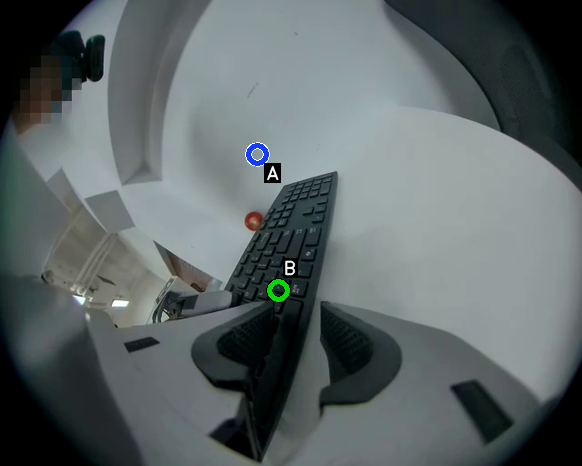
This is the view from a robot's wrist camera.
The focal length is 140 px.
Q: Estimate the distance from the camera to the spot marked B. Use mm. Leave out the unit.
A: 132
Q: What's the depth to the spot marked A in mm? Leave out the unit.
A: 404
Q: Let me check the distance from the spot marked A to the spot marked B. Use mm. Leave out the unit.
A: 427
